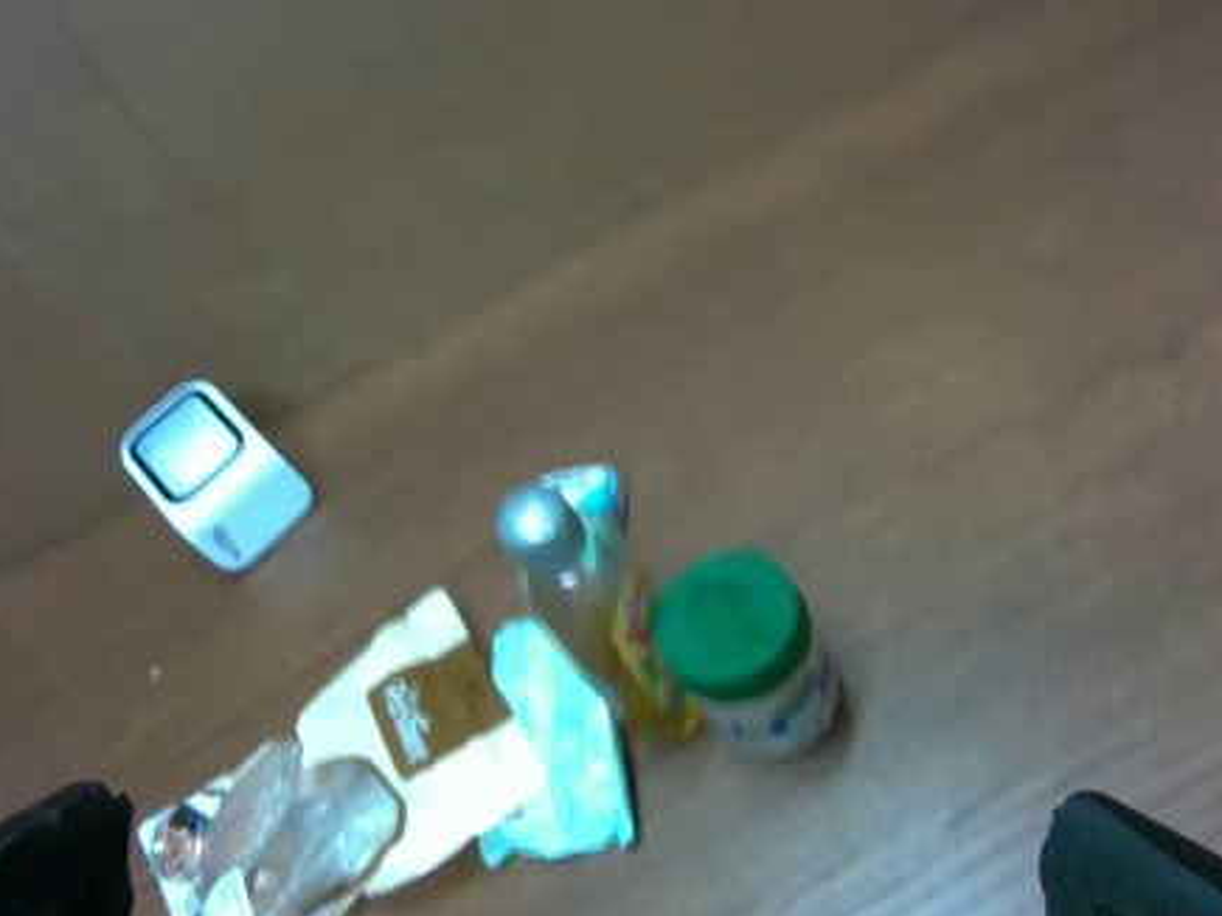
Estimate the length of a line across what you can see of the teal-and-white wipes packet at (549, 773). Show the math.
Physical size ≈ 12.6 cm
Endpoints: (531, 618), (560, 858)
Size in the image = √((560 − 531)² + (858 − 618)²) = 242 px
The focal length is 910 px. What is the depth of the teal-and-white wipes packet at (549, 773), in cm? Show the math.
Distance = focal length × physical size ÷ size in the image = 910 × 12.6 ÷ 242 = 47.4 cm
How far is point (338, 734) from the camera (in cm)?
49.7
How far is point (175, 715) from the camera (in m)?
0.624
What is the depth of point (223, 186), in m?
0.663
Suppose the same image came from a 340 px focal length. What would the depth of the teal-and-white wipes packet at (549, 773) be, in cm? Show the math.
Distance = focal length × physical size ÷ size in the image = 340 × 12.6 ÷ 242 = 17.7 cm
